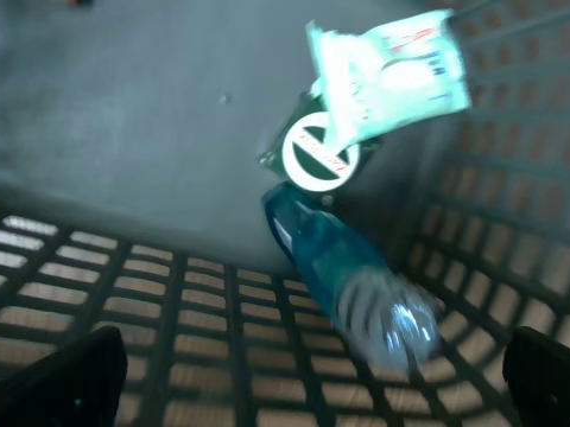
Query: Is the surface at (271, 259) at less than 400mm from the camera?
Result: yes
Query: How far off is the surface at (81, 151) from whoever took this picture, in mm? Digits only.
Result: 268
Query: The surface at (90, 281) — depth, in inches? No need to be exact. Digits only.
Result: 8
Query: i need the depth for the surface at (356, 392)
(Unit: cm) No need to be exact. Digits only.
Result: 20
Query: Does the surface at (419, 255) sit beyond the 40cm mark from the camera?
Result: no
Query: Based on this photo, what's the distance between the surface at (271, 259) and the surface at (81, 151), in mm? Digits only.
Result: 152
